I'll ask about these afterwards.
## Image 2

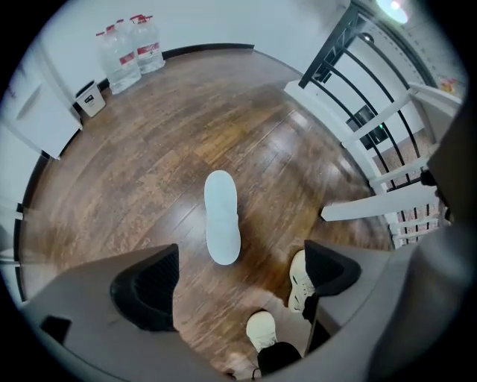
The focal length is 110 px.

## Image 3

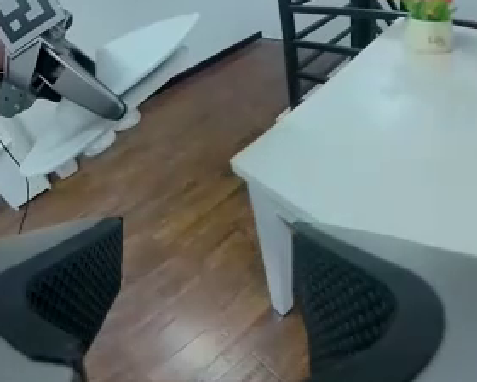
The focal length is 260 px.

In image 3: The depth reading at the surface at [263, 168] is 407 millimeters.
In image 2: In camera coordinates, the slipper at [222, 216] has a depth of 379 millimeters.
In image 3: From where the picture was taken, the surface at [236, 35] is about 2539 millimeters away.
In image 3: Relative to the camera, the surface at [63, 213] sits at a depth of 1466 millimeters.
